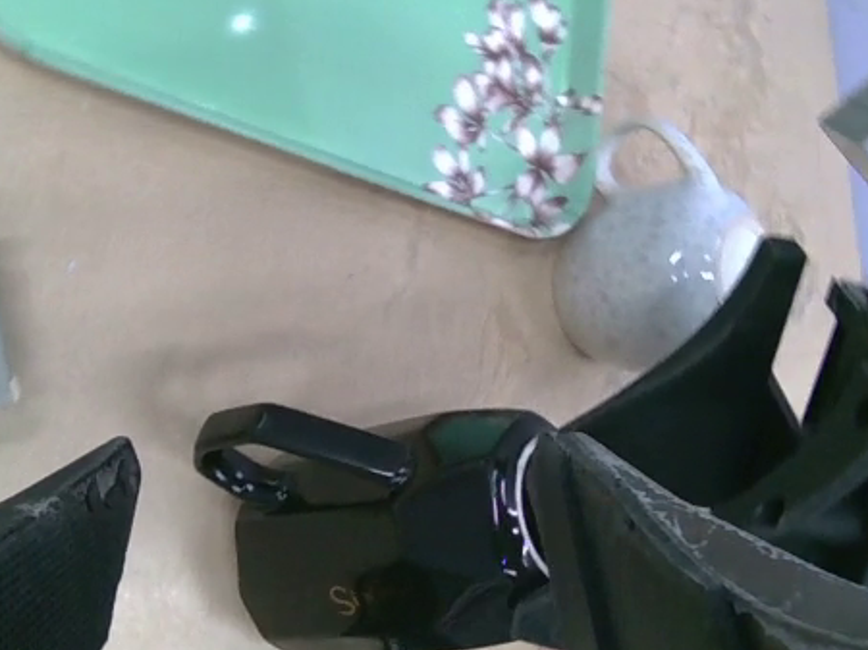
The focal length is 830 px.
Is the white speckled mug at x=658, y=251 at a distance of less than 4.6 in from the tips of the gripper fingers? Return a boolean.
False
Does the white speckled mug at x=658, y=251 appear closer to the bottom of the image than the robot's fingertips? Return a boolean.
False
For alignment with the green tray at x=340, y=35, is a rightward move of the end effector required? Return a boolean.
False
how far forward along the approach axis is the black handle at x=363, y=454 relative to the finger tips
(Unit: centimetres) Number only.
5.7
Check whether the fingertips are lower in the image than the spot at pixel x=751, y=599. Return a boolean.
False
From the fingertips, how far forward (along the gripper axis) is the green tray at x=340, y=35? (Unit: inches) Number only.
9.7
